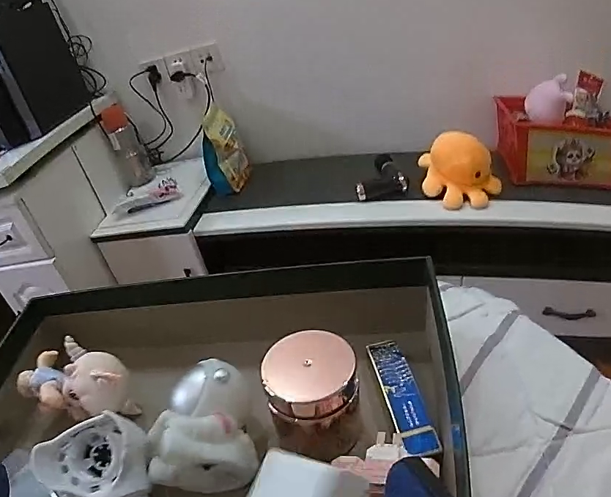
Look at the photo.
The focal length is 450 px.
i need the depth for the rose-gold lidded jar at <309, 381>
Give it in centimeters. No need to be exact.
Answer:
20
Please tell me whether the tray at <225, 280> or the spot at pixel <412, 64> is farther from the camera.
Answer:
spot at pixel <412, 64>
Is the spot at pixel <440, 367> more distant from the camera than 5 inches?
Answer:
Yes
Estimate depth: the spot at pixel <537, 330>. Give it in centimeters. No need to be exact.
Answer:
26
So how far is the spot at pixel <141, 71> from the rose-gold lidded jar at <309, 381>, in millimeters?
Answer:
1297
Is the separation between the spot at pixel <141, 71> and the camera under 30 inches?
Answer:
No
